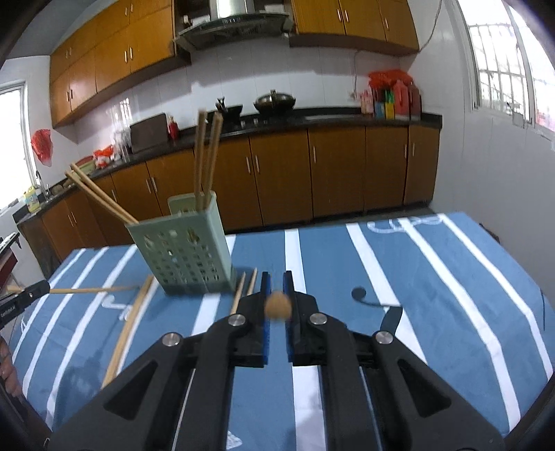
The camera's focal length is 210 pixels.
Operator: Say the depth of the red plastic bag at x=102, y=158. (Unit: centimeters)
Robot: 153.8 centimetres
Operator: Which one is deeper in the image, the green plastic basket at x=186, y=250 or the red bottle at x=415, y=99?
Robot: The red bottle
